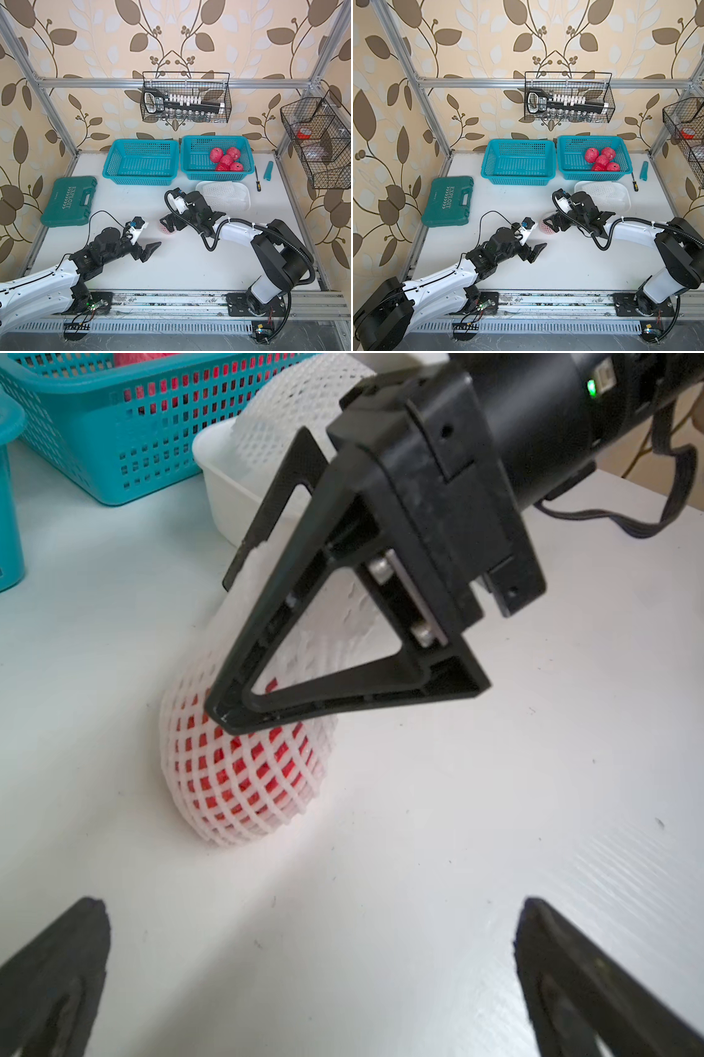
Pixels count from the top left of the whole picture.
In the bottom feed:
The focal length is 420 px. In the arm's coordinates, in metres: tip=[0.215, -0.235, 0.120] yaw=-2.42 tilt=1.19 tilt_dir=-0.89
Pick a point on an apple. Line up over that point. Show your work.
Apple: pixel (235, 764)
Going straight down, the gripper lands at: (287, 989)
Error right in the picture ≈ -0.027 m
Error up in the picture ≈ 0.066 m
Picture right, in the arm's axes = (cos(yaw), sin(yaw)) = (cos(-2.42), sin(-2.42)) = (-0.751, -0.661)
Picture up, in the arm's axes = (-sin(yaw), cos(yaw)) = (0.661, -0.751)
Move = error right * picture right + error up * picture up = -0.027 * (-0.751, -0.661) + 0.066 * (0.661, -0.751) = (0.064, -0.032) m
New position = tip + move = (0.215, -0.235) + (0.064, -0.032) = (0.279, -0.267) m
Length of the move = sqrt(0.064^2 + (-0.032)^2) = 0.072 m
Lined up to begin with (within 0.02 m)? 0.072 >= 0.02, so no
